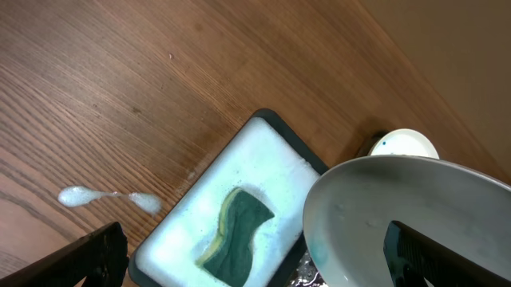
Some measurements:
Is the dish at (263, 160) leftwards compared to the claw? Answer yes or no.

no

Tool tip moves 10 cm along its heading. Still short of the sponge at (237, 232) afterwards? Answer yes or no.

yes

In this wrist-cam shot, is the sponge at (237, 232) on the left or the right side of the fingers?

Relative to my fingers, the sponge at (237, 232) is on my left.

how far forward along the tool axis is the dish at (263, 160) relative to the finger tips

Moving straight along its axis, the tool tip reaches the level of the dish at (263, 160) after 268 mm.

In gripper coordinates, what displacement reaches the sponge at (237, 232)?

Measured from the fingertips in gripper coordinates, the sponge at (237, 232) lies 26 mm left, 196 mm down and 198 mm forward.

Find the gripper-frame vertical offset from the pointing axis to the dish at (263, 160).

In gripper coordinates, the vertical correction needed to align with the dish at (263, 160) is 121 mm down.

